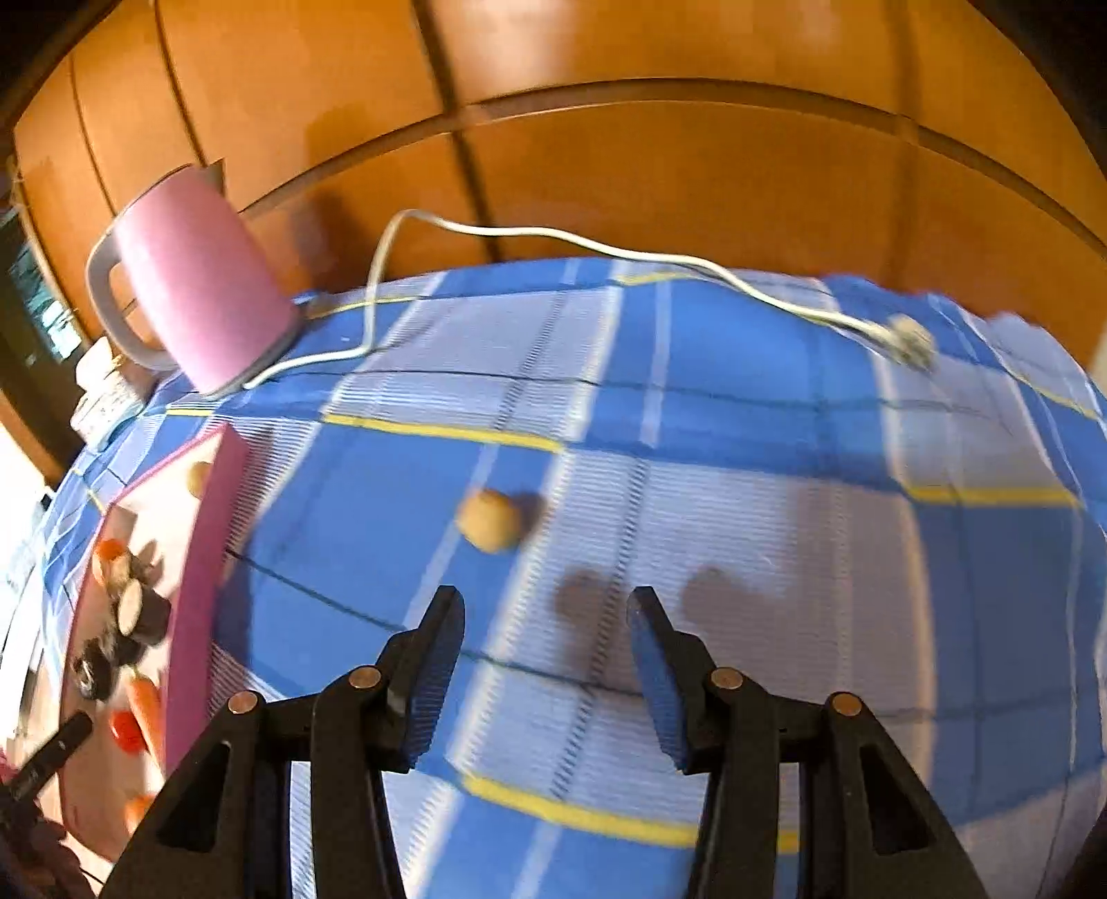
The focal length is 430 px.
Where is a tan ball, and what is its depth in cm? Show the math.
Pixel: (490, 519)
Opposite edges: (467, 497), (514, 545)
Span in the image = sqrt((514 - 467)^2 + (545 - 497)^2) = 67 px
Actual span: about 2.8 cm
Distance = focal length * actual span / span in the image = 430 * 2.8 / 67 = 18.0 cm
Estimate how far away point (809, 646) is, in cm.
12.8
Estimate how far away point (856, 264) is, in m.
0.266
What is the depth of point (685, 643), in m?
0.087
